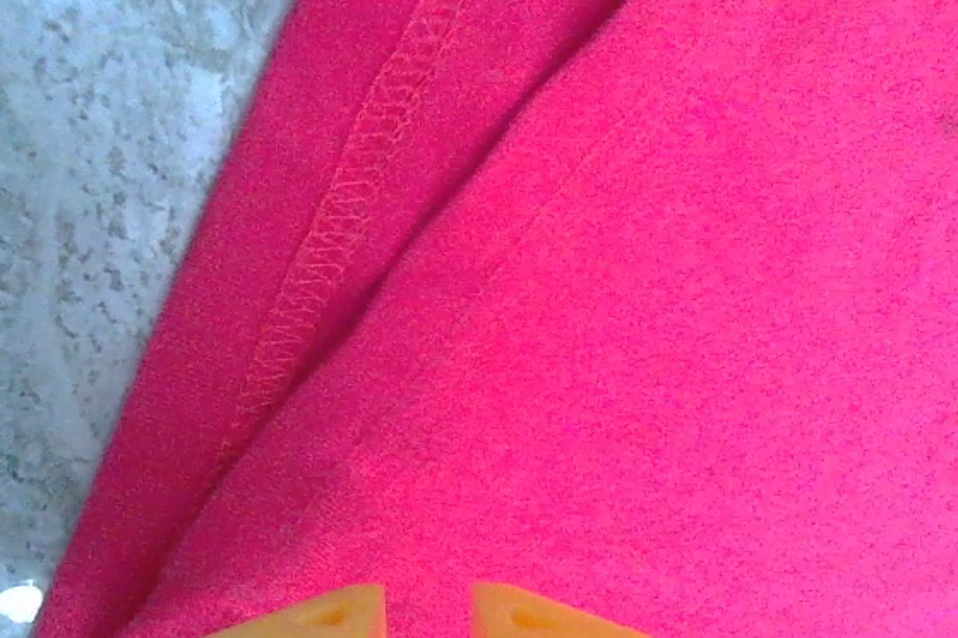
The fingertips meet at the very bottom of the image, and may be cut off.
[request] Which way and how far, horizontally and vertically, to line the fingers up with the red cloth at [564, 299]?
[reply] 2 cm right; 3 cm up
[request] how much further does the gripper need to advance to be level with the red cloth at [564, 299]
[reply] Approximately 4 cm
